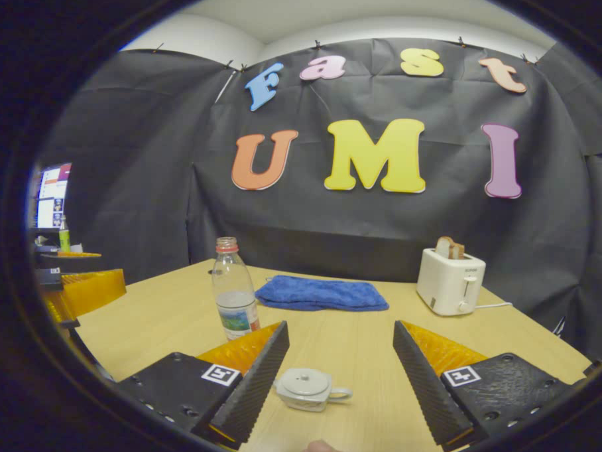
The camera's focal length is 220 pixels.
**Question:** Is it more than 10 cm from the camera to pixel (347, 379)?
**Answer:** Yep

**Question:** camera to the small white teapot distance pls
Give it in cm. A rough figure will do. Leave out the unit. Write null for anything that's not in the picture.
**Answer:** 17

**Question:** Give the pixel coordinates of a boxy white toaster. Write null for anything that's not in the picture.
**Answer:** (450, 287)

